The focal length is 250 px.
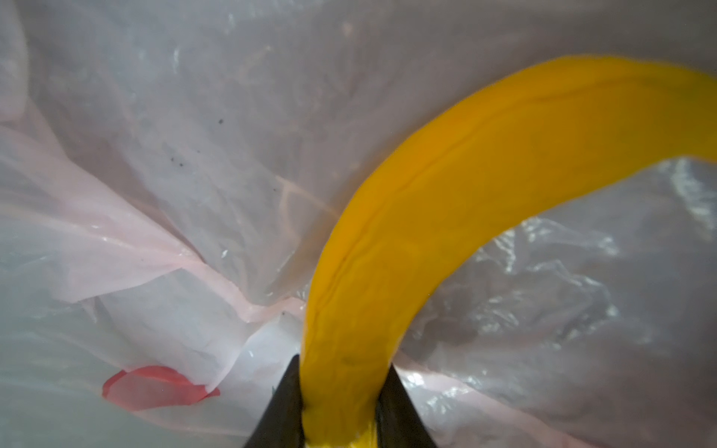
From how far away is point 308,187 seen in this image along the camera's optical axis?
0.081 m

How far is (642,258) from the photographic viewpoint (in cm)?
6.3

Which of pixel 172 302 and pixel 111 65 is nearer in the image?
pixel 111 65

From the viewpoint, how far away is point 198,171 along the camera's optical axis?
8.8 centimetres

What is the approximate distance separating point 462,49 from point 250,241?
8.5 centimetres

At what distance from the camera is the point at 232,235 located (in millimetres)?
94

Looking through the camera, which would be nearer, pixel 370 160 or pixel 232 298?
pixel 370 160

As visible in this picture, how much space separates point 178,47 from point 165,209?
52 mm

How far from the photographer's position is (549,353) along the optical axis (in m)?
0.079

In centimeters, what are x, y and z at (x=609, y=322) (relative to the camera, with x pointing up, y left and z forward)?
(-2.6, -7.3, 7.0)

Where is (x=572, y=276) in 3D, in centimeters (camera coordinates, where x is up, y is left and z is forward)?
(-1.3, -6.2, 6.9)

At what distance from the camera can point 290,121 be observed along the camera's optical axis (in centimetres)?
7.5

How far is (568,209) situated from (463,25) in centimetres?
4.9

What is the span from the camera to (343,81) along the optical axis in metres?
0.068

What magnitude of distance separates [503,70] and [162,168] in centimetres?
10.9

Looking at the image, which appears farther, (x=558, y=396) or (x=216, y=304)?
(x=216, y=304)

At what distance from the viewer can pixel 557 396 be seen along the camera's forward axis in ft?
0.274

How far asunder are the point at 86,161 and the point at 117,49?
4.2 centimetres

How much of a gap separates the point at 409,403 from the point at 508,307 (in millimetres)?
40

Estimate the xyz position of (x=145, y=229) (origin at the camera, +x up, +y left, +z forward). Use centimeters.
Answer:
(-0.2, 8.0, 10.0)

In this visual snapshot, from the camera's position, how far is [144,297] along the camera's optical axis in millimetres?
114
